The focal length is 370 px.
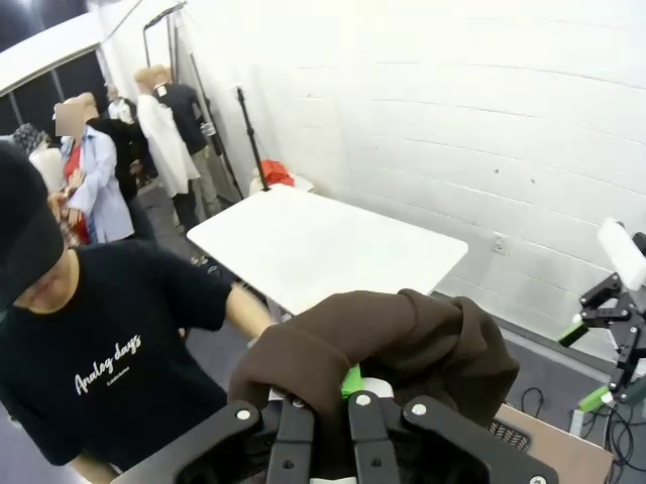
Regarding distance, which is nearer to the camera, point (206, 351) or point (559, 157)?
point (559, 157)

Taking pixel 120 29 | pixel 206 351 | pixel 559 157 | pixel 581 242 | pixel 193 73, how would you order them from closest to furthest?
pixel 559 157, pixel 581 242, pixel 206 351, pixel 193 73, pixel 120 29

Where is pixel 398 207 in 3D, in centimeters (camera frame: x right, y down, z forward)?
(43.9, -21.2, 208.0)

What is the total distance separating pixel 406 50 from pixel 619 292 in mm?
1502

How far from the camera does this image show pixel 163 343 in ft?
1.907

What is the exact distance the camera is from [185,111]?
2.806m

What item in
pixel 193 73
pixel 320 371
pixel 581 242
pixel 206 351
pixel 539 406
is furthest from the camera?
pixel 193 73

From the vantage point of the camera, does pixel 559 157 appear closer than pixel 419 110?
Yes

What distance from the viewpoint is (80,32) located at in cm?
411.9

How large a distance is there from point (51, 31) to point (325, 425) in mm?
6503

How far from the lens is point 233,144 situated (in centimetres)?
310.8

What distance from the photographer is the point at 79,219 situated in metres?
1.627

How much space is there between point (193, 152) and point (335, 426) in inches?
128.23

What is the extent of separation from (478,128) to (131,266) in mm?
1433

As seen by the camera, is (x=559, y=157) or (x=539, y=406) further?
(x=539, y=406)

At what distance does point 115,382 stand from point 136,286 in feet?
0.546

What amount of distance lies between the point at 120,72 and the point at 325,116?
428.1 centimetres

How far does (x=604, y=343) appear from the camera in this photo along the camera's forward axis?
54.70 inches

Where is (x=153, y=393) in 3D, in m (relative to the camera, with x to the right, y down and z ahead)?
(-0.298, 0.266, 0.562)

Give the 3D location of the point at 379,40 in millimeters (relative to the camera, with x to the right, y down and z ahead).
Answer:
(269, -965, 1539)

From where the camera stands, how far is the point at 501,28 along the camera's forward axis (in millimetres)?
1105

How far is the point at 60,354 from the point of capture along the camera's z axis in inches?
16.96

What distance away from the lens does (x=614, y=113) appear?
0.946m
